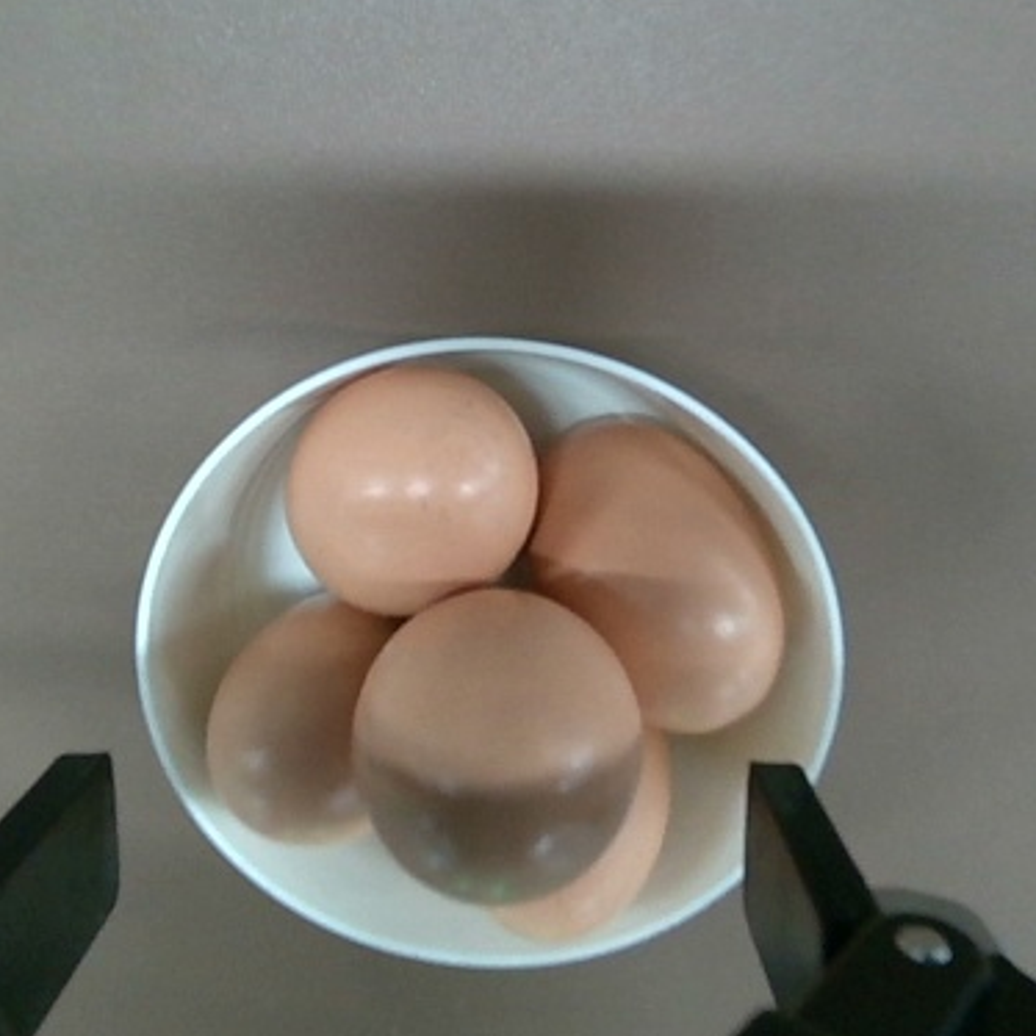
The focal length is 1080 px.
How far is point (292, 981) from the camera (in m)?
0.271
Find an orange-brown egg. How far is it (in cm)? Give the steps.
Position in the image: (286, 696)
Edge pixels: (278, 837), (312, 598)
Span in the image = √((312 - 278)² + (837 - 598)²) = 241 px
Actual span ≈ 4.3 cm
Depth = focal length · actual span / span in the image = 1080 · 4.3 / 241 = 19.3 cm
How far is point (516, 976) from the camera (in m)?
0.270
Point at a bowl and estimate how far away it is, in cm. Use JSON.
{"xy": [222, 569], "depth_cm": 21.2}
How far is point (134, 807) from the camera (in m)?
0.256
